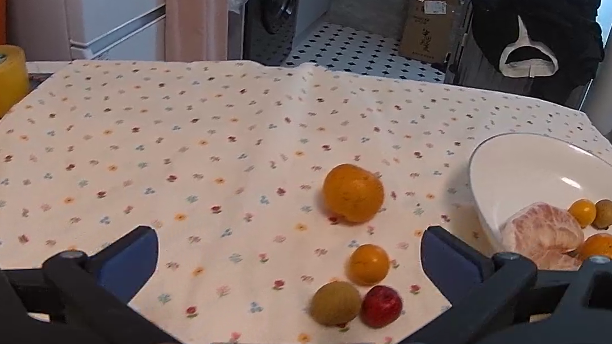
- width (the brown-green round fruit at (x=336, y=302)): 3cm
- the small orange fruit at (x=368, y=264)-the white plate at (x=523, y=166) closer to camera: the small orange fruit
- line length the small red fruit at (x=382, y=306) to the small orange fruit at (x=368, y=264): 3cm
